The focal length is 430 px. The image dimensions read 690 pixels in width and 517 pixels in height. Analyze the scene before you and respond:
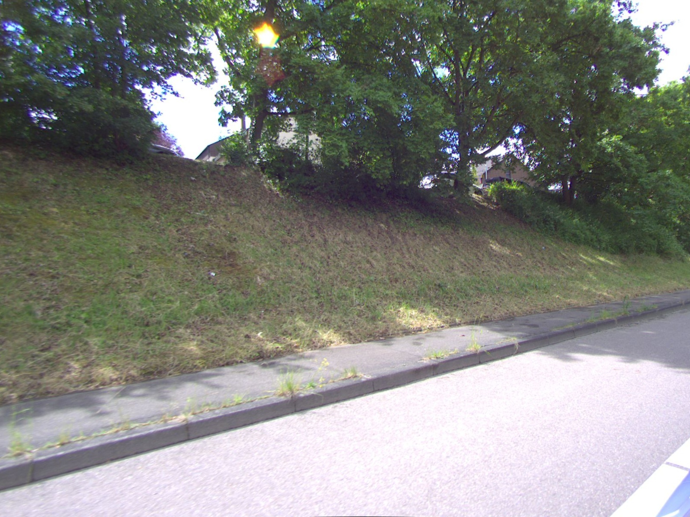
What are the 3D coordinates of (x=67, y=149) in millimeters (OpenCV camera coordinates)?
(-6573, -2505, 10447)

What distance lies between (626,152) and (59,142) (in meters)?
22.2

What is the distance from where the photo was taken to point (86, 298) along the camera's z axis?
20.3ft

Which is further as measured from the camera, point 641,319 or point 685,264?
point 685,264

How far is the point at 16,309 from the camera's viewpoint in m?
5.62

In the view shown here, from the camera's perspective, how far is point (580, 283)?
13486 millimetres

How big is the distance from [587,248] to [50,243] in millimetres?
19935

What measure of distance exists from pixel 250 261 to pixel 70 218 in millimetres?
3268

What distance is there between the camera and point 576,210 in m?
22.4

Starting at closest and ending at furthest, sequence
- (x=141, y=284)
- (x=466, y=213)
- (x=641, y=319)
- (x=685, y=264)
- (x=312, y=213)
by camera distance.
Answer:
(x=141, y=284) < (x=641, y=319) < (x=312, y=213) < (x=466, y=213) < (x=685, y=264)

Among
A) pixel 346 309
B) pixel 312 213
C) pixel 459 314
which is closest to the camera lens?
pixel 346 309

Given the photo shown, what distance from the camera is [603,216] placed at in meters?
22.5

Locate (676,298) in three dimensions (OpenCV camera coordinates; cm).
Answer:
(1000, 116, 1247)

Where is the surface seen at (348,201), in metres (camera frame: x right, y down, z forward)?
(0.12, -1.79, 13.87)

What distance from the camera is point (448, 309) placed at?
29.6ft

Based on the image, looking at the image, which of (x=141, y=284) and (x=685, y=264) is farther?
(x=685, y=264)

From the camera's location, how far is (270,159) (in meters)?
13.1

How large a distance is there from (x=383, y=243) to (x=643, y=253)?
17634 millimetres

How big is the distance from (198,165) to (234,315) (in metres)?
7.17

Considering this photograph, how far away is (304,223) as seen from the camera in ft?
37.2

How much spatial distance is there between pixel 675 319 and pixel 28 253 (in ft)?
42.7

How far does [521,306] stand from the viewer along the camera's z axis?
32.6 ft

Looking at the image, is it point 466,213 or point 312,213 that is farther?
point 466,213
